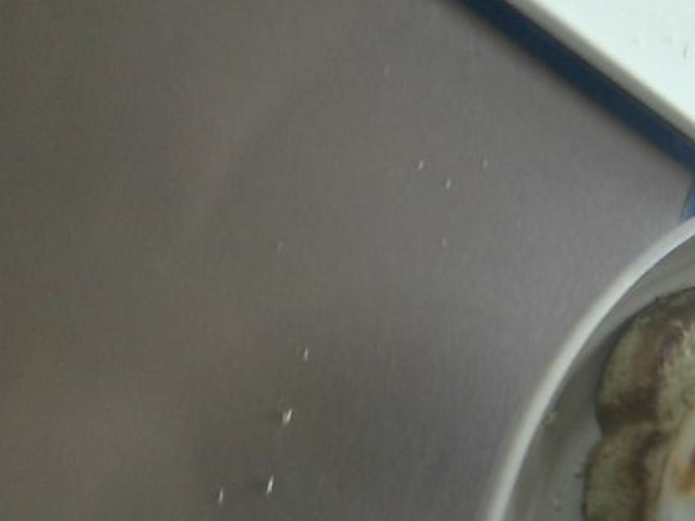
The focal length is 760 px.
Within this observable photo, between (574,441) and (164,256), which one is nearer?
(574,441)

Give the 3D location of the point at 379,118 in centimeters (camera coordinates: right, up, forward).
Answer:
(1.0, 4.5, 24.0)

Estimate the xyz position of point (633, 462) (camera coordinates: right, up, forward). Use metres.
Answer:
(0.063, -0.044, 0.162)

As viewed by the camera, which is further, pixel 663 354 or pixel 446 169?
pixel 446 169

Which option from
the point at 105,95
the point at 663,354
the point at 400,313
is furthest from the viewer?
the point at 400,313

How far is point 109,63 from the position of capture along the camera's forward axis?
210mm

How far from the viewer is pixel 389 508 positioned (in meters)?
0.241

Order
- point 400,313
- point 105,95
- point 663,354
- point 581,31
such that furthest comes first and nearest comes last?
point 581,31, point 400,313, point 105,95, point 663,354

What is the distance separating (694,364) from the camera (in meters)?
0.161

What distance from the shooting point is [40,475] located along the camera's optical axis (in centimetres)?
20.2

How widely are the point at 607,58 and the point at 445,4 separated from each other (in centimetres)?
6.6

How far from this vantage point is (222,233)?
0.725 feet

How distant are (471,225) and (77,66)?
0.128 metres

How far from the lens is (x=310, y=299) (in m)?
0.231

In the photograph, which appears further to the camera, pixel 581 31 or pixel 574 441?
pixel 581 31

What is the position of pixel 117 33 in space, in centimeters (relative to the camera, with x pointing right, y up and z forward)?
(-6.2, 6.1, 21.0)

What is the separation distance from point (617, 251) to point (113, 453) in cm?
18.5

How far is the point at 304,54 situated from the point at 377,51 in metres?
0.025

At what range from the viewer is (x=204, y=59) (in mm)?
219

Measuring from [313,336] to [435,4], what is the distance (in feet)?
0.377

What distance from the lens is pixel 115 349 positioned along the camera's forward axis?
21.0 centimetres

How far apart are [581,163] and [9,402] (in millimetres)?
198

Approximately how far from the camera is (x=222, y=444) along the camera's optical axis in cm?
22.0
